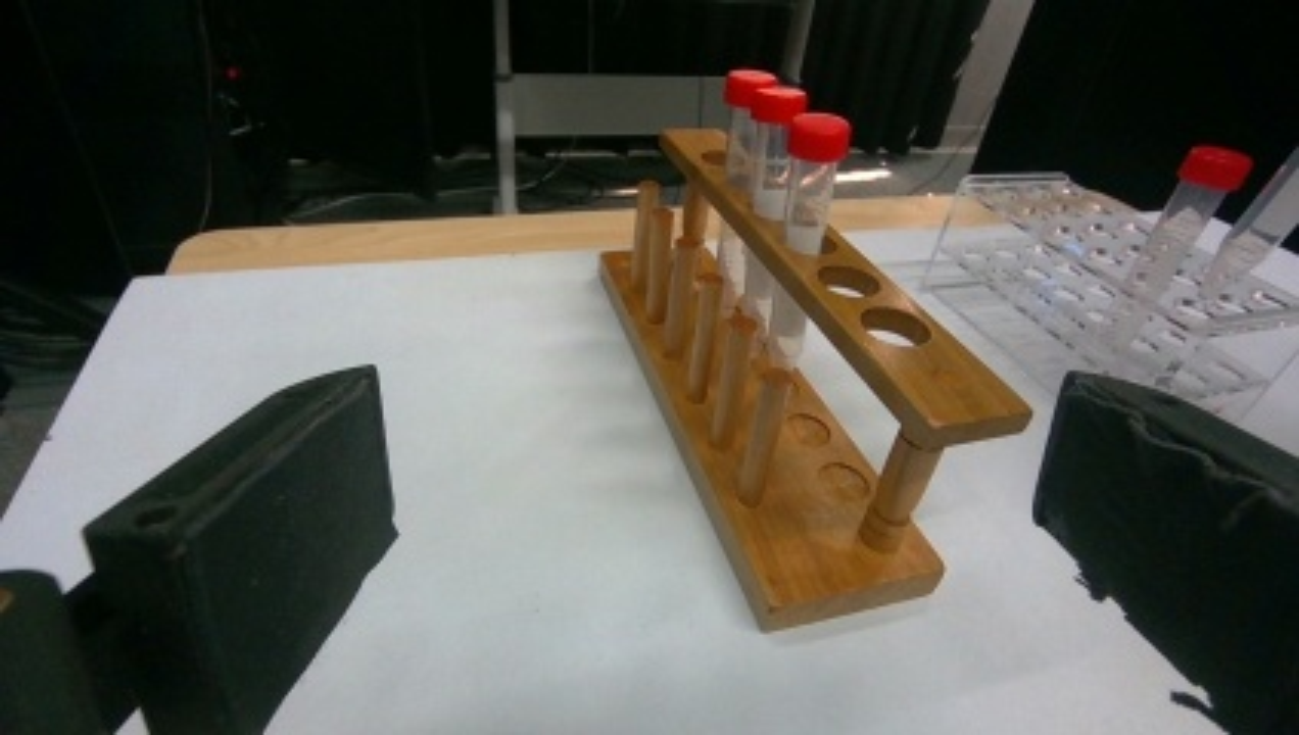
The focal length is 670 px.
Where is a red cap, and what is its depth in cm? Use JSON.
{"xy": [1214, 166], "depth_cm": 26.0}
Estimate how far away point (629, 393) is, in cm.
31.1
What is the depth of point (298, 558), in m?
0.068
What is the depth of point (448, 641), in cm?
20.6
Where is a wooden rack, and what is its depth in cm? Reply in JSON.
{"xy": [831, 555], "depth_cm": 22.8}
